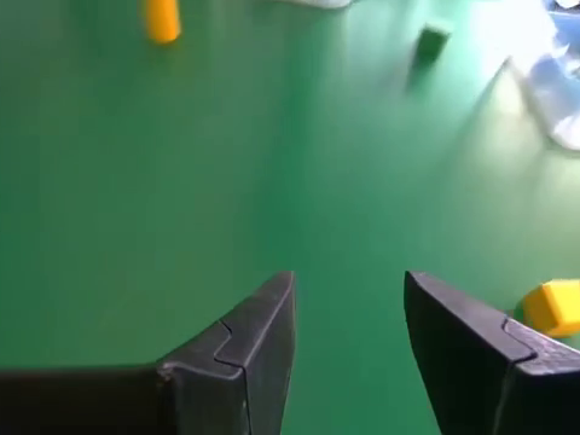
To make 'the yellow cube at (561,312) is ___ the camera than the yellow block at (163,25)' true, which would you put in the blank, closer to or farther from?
closer to
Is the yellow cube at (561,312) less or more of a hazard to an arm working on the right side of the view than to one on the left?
more
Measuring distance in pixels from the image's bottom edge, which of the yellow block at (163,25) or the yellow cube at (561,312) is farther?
the yellow block
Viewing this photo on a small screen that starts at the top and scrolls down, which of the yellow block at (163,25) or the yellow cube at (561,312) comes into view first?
the yellow block
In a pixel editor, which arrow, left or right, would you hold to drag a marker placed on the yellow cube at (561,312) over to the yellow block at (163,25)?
left
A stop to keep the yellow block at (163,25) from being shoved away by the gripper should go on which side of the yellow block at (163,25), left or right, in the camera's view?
left
